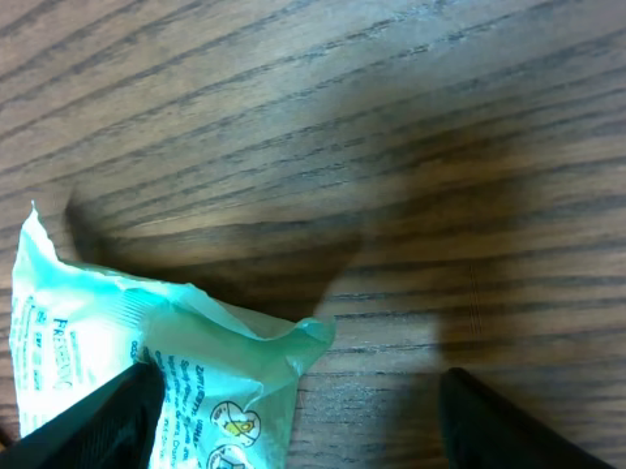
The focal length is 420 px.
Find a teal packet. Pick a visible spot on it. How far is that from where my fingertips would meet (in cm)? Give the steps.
Where the fingertips would meet: pixel (297, 388), depth ≈ 9.5 cm
Teal packet: pixel (101, 319), depth ≈ 9.7 cm
Forward = object depth − fingertip depth = 9.7 − 9.5 = 0.2 cm
Right of the fingertips ≈ -4.6 cm
Down from the fingertips ≈ -1.5 cm
Straight-line distance = √(forward² + right² + down²) = √(0.2² + (-4.6)² + (-1.5)²) = 4.8 cm
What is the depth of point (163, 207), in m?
0.112
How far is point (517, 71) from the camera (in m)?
0.086
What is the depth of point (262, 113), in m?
0.100
